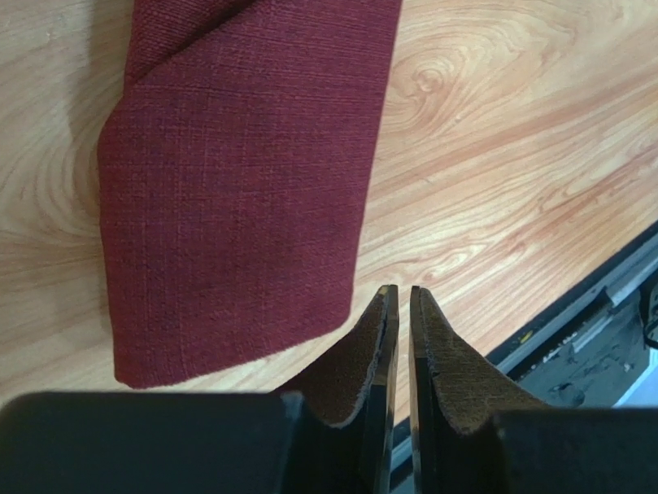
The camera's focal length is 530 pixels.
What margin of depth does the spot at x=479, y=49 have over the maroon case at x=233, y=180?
70 mm

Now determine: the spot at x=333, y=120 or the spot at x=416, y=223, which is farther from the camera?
the spot at x=416, y=223

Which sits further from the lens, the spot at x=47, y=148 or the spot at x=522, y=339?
the spot at x=522, y=339

